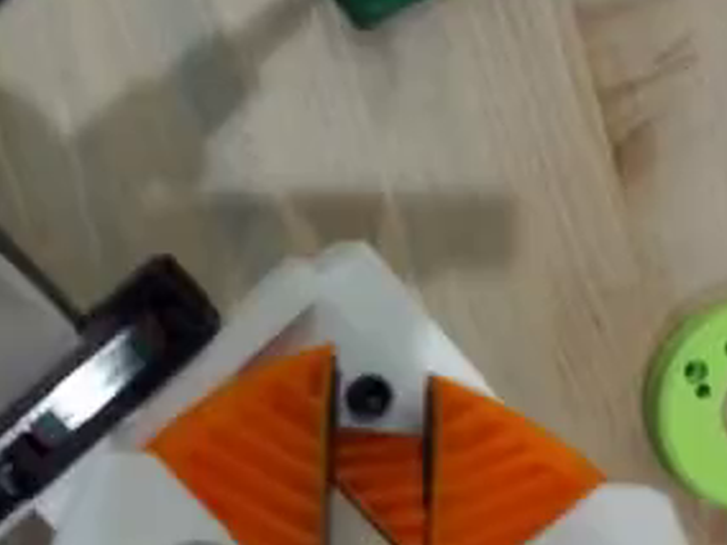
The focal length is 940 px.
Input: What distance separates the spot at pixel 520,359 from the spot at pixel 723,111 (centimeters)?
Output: 13.4
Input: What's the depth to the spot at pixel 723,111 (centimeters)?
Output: 39.6
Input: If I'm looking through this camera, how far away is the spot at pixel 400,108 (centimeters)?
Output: 37.9
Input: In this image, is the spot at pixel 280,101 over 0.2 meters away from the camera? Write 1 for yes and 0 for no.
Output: 1
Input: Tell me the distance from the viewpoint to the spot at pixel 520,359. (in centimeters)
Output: 39.2
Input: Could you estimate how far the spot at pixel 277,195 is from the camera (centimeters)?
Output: 37.5
